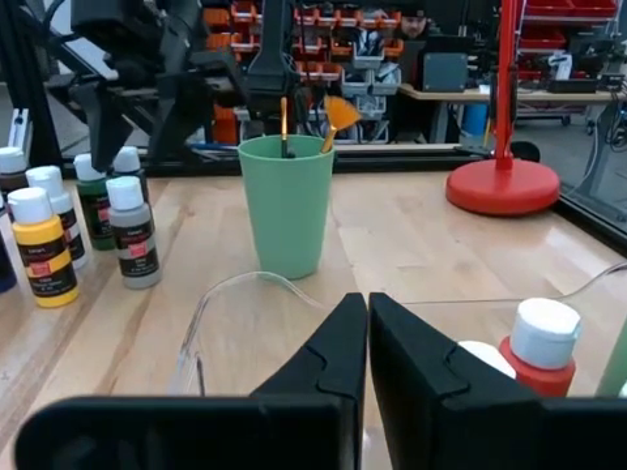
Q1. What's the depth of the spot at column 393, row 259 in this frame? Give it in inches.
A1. 17.4 inches

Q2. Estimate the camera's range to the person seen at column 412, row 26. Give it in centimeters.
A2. 210.5 centimeters

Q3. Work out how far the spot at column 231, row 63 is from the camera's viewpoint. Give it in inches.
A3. 14.1 inches

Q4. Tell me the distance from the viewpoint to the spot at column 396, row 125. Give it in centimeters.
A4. 239.7 centimeters

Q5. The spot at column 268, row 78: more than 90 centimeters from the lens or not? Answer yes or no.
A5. No

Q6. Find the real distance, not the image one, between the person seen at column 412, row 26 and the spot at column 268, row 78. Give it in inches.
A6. 69.8 inches

